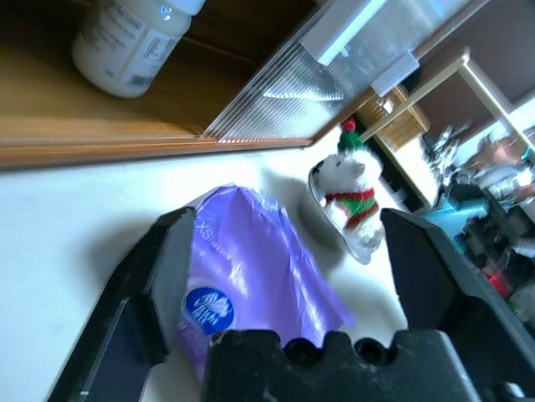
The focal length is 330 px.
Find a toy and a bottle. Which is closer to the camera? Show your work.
Toy: pixel (346, 176), depth ≈ 37.5 cm
Bottle: pixel (127, 38), depth ≈ 21.6 cm
Compare the depths: 21.6 < 37.5
Answer: bottle
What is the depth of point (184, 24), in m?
0.23
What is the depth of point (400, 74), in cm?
42.3
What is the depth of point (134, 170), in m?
0.23
